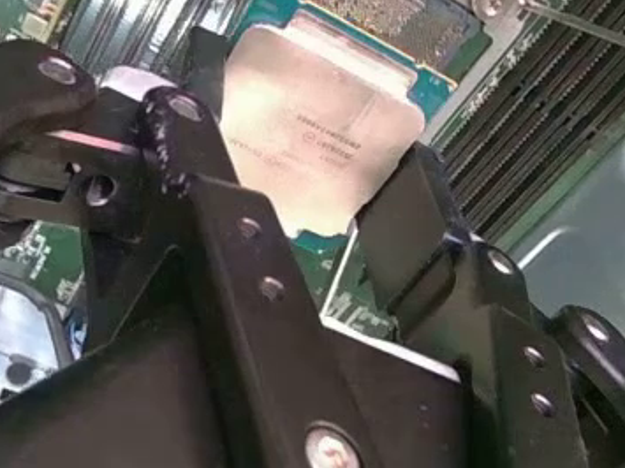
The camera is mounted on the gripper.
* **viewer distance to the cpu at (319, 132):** 14 centimetres
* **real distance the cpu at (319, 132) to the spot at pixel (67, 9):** 10 centimetres
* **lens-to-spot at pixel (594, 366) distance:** 11 centimetres
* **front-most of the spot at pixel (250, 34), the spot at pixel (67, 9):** the spot at pixel (250, 34)
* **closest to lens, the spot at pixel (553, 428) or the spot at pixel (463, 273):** the spot at pixel (553, 428)
